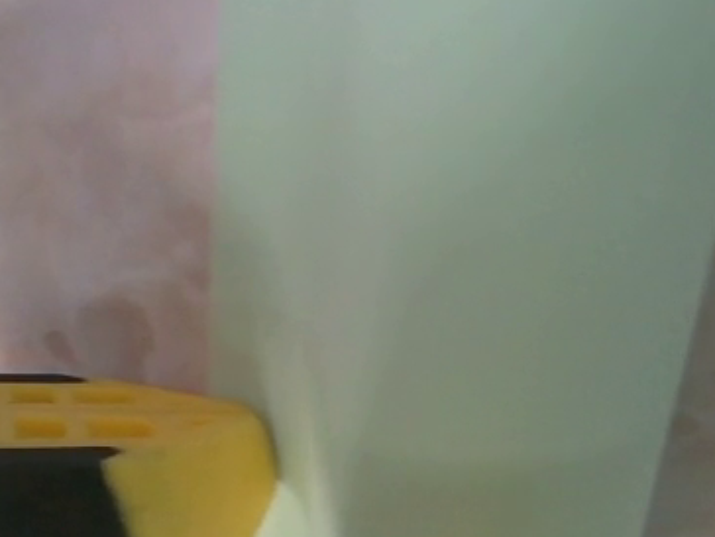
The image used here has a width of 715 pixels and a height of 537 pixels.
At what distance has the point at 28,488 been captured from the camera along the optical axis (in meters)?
0.094

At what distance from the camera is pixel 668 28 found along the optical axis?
0.298 ft

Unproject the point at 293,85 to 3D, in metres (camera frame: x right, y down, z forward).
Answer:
(-0.010, -0.028, 0.120)

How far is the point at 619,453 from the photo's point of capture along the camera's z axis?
0.102 meters

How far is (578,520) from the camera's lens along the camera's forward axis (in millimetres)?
106

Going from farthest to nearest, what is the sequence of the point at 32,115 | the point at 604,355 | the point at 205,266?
the point at 32,115 → the point at 205,266 → the point at 604,355

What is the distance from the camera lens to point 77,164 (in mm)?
154

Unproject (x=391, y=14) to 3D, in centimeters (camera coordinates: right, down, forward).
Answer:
(0.4, -3.5, 10.9)

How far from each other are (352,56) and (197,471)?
6.5cm

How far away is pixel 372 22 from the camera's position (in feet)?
0.363

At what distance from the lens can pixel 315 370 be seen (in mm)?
128

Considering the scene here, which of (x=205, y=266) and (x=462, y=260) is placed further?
(x=205, y=266)

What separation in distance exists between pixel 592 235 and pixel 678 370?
0.019m

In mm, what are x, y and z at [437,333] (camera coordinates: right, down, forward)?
(11, 10, 113)

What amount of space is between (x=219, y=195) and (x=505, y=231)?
5.3cm

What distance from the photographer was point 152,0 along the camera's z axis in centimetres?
13.4

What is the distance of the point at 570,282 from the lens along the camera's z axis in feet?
0.333

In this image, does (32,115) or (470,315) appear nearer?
(470,315)

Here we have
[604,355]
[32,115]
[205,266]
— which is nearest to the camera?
[604,355]

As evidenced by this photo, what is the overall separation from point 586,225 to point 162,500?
0.067 metres

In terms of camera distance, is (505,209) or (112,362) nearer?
(505,209)

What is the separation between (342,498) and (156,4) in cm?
9.1

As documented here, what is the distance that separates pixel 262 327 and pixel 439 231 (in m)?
0.039
